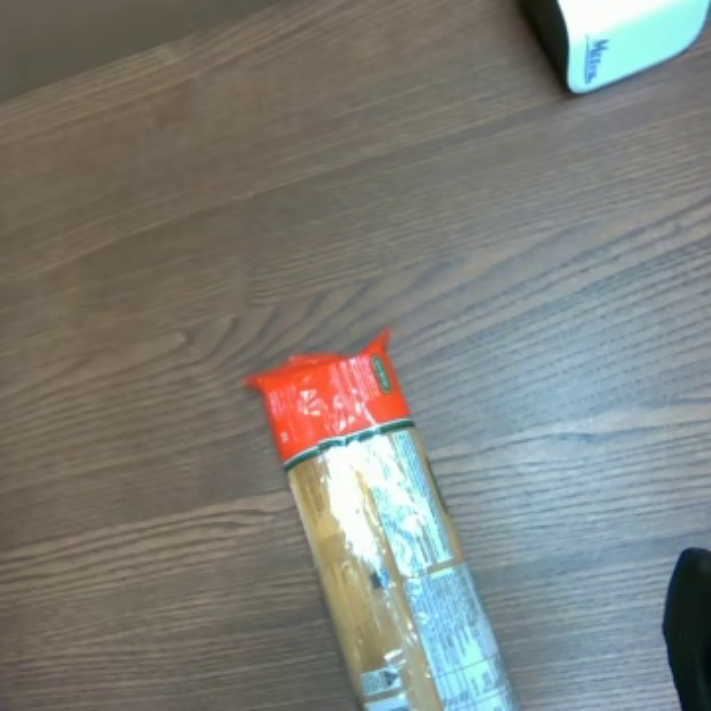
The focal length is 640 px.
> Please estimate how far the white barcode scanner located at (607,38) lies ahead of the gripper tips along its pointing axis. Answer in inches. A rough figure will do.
14 in
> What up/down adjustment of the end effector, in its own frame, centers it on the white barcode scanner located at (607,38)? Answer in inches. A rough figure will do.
up 3 in
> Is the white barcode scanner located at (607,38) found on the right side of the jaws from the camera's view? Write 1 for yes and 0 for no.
1
